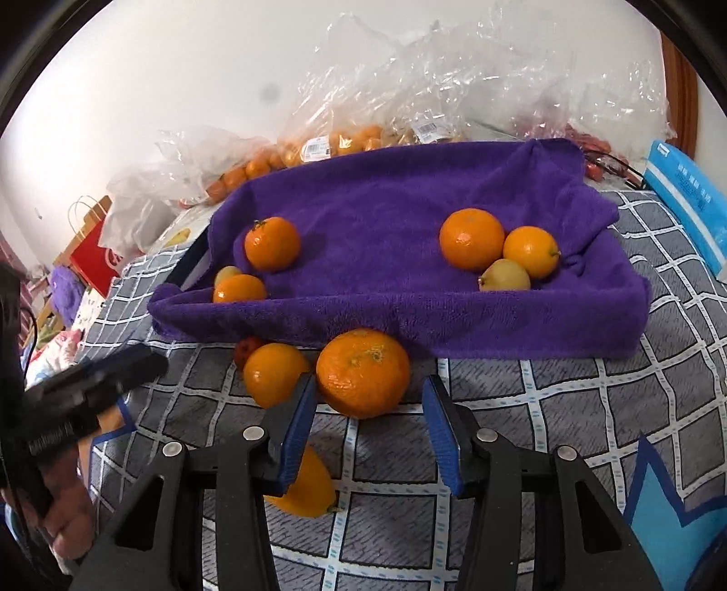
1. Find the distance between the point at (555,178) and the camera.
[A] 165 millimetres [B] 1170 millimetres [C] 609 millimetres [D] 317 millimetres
A
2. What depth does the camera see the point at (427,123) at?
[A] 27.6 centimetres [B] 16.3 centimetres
A
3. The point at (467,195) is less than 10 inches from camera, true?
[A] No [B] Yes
B
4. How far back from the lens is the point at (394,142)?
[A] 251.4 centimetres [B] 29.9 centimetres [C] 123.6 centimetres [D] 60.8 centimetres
B
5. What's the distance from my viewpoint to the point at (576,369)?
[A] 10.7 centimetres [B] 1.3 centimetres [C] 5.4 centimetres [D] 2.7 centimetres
A
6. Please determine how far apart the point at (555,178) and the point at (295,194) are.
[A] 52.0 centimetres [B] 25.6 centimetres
B
